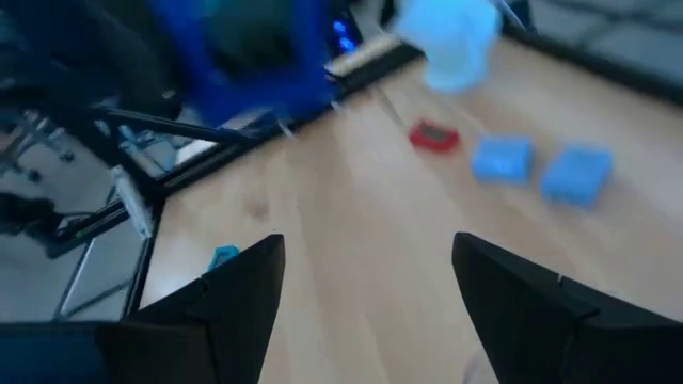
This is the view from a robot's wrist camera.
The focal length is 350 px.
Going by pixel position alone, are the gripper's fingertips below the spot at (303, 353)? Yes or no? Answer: no
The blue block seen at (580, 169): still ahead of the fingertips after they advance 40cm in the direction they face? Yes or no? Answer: no
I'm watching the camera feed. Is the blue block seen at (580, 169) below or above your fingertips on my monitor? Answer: above
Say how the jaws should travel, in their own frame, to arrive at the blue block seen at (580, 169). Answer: right: 21.8cm, down: 4.1cm, forward: 22.0cm
